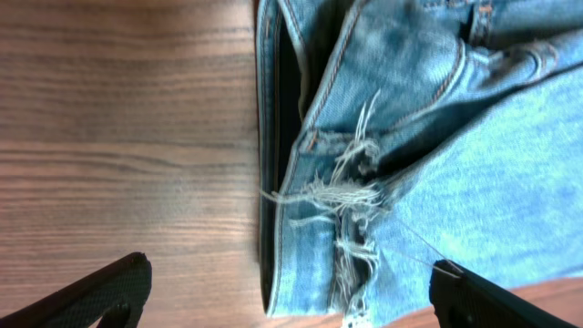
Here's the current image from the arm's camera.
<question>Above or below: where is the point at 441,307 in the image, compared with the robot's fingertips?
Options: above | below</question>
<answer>below</answer>
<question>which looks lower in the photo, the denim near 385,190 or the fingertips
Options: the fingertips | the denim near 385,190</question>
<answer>the fingertips</answer>
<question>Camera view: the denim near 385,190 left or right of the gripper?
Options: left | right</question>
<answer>right</answer>
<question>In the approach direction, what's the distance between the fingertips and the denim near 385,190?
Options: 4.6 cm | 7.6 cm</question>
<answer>4.6 cm</answer>
